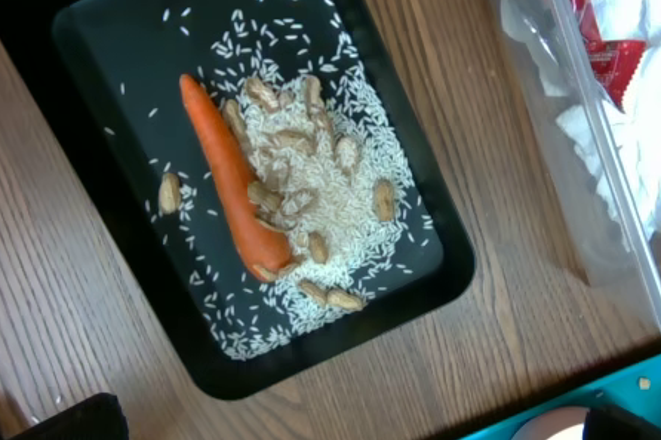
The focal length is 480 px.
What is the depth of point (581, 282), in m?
0.336
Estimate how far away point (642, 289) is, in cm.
24.2
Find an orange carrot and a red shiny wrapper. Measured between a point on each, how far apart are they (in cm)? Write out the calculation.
Orange carrot: pixel (228, 171), depth ≈ 30.0 cm
Red shiny wrapper: pixel (606, 60), depth ≈ 26.4 cm
Gap across the image ≈ 22.5 cm
Depth gap = 30.0 - 26.4 = 3.6 cm
Distance = √(gap across the image² + depth gap²) = √(22.5² + 3.6²) = 22.8 cm
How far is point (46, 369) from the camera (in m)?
0.329
